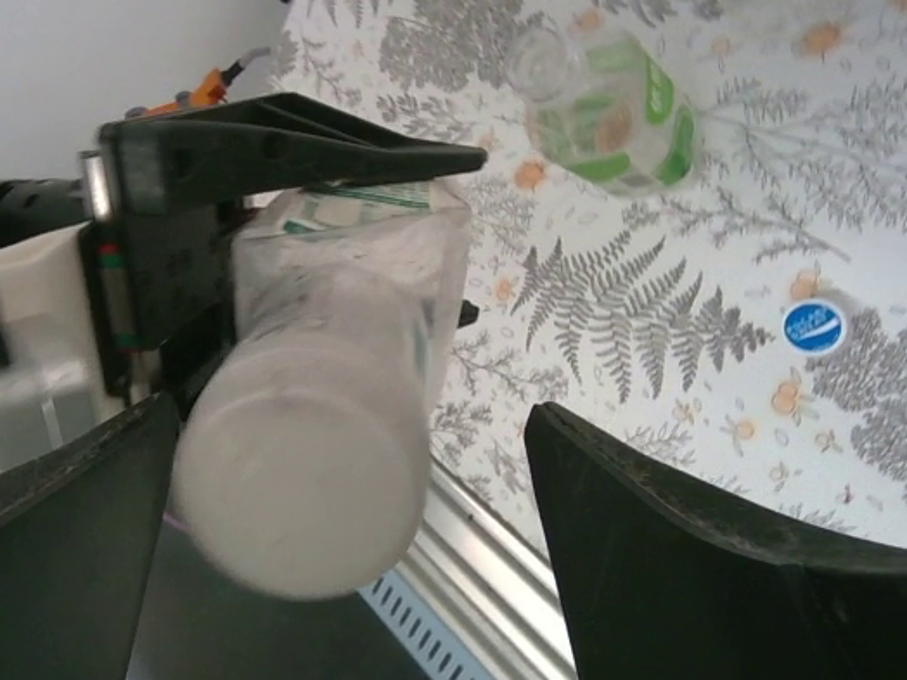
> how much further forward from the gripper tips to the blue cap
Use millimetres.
Looks like 142mm.
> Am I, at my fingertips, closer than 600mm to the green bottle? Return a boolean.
true
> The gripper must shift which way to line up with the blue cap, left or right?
From what I can see, right.
